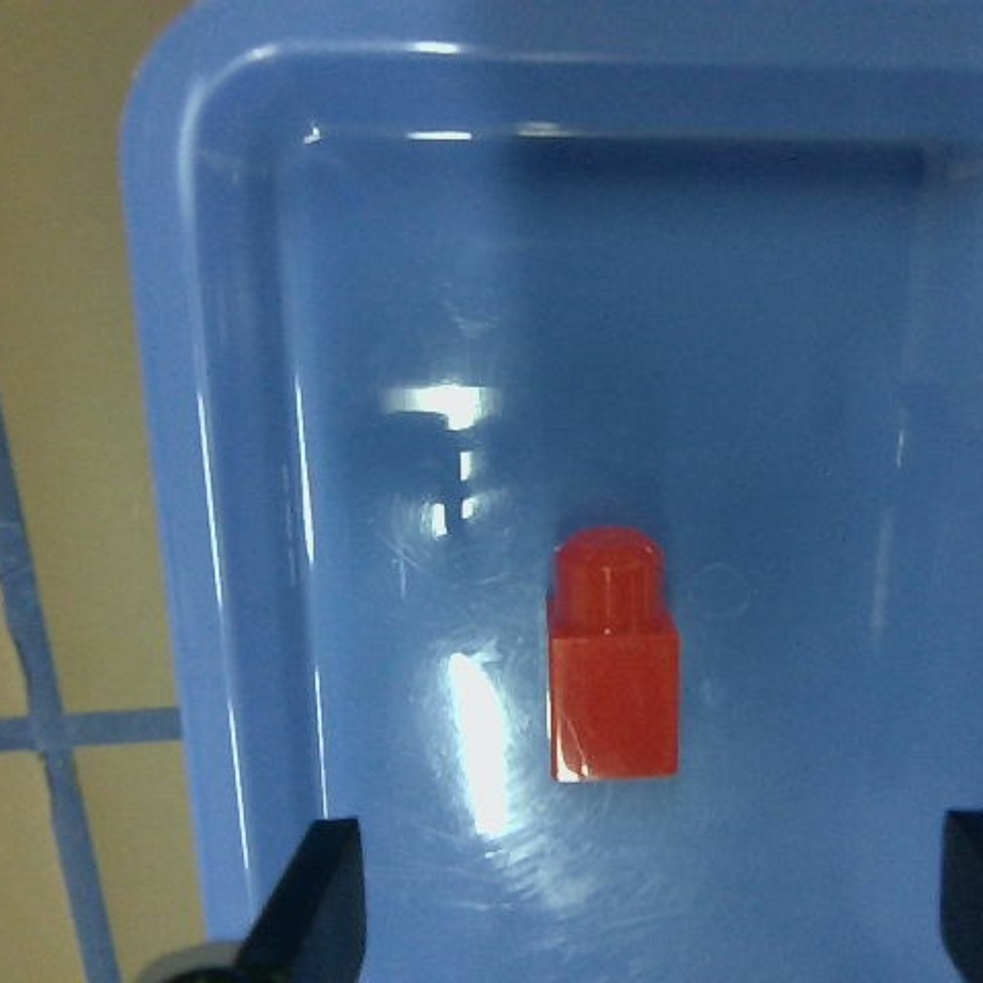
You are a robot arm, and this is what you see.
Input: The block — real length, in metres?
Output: 0.062 m
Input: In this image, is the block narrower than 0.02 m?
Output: no
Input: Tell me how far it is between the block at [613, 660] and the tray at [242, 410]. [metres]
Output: 0.107 m
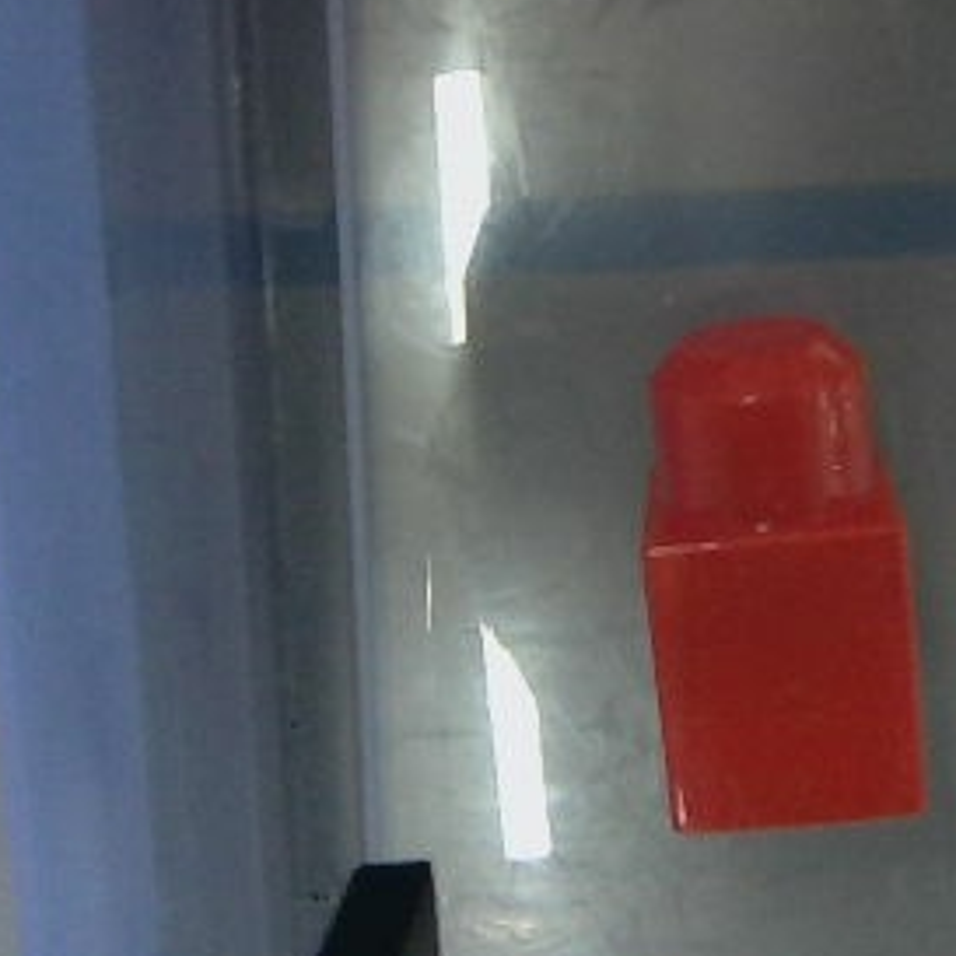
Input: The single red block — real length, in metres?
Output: 0.062 m
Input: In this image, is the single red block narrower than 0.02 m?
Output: no
